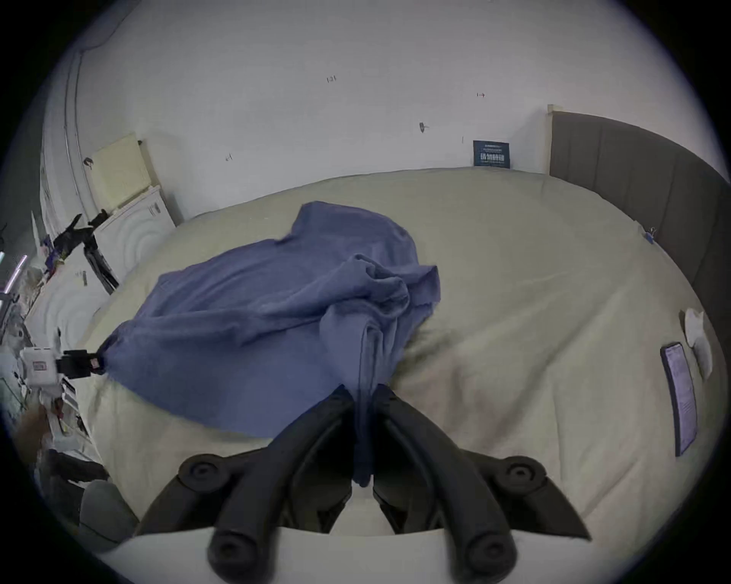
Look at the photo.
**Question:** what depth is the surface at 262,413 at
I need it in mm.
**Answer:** 163

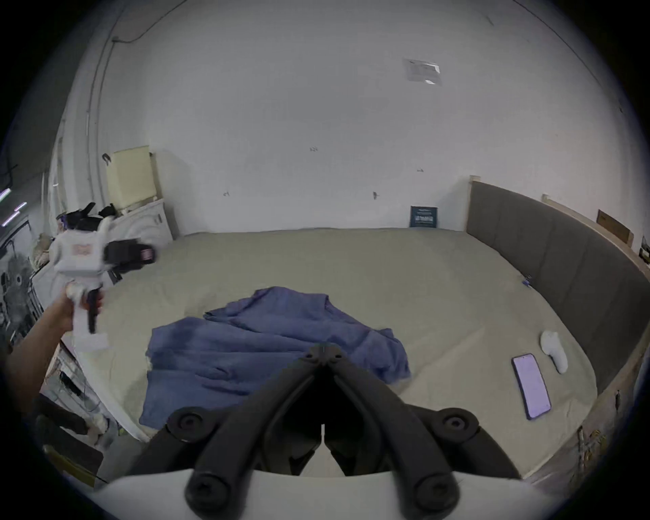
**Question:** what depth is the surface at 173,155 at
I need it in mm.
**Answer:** 1046

